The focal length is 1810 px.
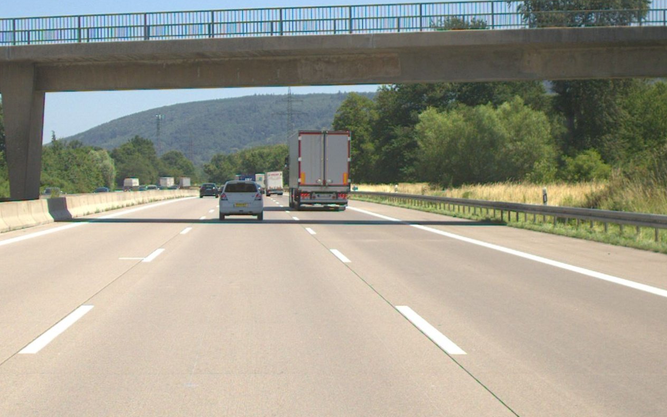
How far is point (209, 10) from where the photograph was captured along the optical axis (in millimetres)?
64054

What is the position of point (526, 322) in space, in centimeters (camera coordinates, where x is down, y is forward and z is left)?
(121, 1955, -207)

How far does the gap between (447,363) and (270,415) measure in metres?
3.71

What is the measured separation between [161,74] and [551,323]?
48032 mm

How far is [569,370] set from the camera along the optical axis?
14.6 meters

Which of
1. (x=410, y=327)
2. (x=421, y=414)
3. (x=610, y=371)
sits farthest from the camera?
(x=410, y=327)

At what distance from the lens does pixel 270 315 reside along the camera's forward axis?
2010 centimetres

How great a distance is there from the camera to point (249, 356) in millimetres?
15583

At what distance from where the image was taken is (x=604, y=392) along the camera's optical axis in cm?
1317

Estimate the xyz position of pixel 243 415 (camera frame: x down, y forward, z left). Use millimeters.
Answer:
(1328, 11729, 585)

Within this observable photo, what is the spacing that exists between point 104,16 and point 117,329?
47703mm

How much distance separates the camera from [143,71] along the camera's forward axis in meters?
66.4

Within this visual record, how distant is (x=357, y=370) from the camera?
14548 mm

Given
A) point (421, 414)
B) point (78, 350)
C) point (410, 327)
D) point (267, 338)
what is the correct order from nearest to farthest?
point (421, 414)
point (78, 350)
point (267, 338)
point (410, 327)

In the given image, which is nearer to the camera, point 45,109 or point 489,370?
point 489,370

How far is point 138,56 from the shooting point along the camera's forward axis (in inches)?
2608

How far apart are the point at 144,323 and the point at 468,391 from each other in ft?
21.6

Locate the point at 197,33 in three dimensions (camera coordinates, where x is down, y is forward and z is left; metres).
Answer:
(-6.15, 64.15, 4.83)

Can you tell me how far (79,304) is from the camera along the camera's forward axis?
857 inches

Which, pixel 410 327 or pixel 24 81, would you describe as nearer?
pixel 410 327

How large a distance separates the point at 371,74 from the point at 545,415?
175 ft

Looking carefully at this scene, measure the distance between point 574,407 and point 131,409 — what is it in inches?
117
